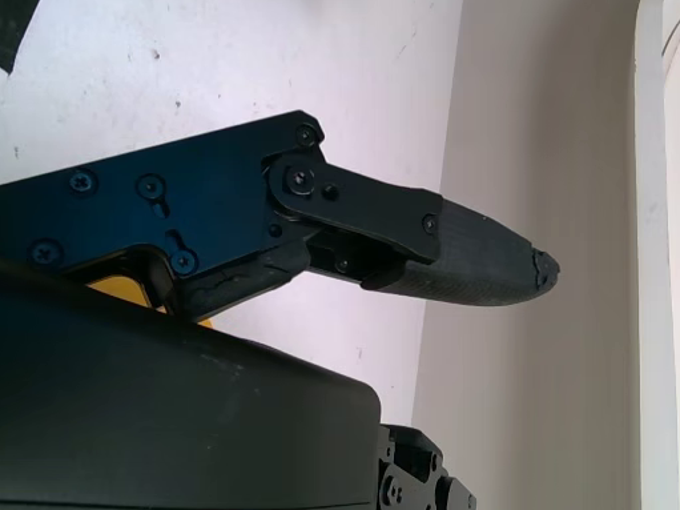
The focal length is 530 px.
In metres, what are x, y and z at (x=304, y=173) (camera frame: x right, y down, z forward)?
(-0.006, -0.014, 0.088)

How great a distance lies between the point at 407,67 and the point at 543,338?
0.486 m

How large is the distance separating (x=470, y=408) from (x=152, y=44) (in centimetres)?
74.2

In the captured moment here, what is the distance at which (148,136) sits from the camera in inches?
10.05

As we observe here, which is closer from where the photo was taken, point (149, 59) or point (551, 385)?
point (149, 59)

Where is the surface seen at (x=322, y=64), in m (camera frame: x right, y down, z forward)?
(-0.014, -0.154, 0.424)

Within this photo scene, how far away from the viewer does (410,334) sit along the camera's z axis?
0.634 metres

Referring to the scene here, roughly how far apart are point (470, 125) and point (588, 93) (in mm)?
230

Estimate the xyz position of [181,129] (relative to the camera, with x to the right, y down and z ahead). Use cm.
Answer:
(-8.4, -6.6, 27.6)

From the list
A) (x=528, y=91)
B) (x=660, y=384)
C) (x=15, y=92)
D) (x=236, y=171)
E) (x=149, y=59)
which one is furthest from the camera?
(x=528, y=91)

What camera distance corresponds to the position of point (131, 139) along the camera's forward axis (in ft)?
0.806

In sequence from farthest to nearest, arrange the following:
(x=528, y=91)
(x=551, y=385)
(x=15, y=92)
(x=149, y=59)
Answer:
1. (x=528, y=91)
2. (x=551, y=385)
3. (x=149, y=59)
4. (x=15, y=92)

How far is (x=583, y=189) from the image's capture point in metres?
0.913

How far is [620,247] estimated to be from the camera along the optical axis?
2.821 feet

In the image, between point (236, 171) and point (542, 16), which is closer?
point (236, 171)

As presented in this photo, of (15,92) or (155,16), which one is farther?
(155,16)

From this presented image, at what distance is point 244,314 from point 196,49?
157 millimetres

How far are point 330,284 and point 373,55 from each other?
24.4cm

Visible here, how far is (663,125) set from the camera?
2.465 feet

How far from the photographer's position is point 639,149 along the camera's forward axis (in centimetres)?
75.0

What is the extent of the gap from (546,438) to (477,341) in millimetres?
178

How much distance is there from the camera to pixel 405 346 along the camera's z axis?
0.619 metres

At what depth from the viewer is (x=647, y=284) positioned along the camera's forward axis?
0.675 m
